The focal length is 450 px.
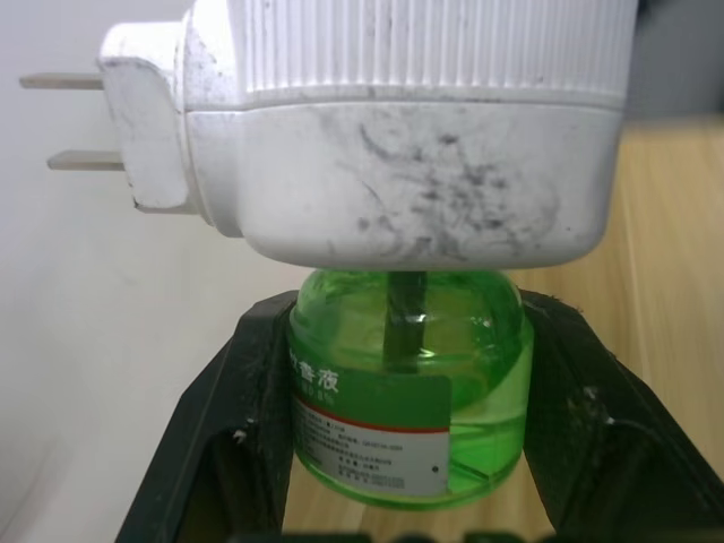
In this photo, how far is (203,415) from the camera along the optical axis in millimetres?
61

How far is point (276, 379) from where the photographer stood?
6.9 cm

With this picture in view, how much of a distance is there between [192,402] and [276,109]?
4.2 centimetres

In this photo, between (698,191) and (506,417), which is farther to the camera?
(698,191)

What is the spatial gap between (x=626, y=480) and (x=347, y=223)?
0.052 metres

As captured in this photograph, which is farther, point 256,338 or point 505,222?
point 256,338

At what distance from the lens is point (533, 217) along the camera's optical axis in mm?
54

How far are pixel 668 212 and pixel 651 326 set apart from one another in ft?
0.395

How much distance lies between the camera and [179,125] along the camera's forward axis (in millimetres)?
56

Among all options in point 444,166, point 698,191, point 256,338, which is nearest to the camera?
point 444,166

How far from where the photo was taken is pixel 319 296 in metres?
0.071

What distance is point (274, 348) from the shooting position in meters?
0.071

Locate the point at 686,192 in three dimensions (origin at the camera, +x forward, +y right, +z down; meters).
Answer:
(0.349, 0.255, -0.061)

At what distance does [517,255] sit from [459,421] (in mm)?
26

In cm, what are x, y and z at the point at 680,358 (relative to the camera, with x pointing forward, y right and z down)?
(24.9, 17.8, 4.9)

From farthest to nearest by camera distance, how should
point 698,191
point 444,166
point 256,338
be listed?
point 698,191 → point 256,338 → point 444,166

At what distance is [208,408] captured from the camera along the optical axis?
62mm

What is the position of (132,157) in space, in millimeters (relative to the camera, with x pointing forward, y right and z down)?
(58, -30, -15)

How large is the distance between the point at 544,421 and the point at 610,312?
0.819 ft

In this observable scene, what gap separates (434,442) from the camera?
64mm

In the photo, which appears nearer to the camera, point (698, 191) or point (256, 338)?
point (256, 338)

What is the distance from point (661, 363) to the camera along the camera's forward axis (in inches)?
9.82
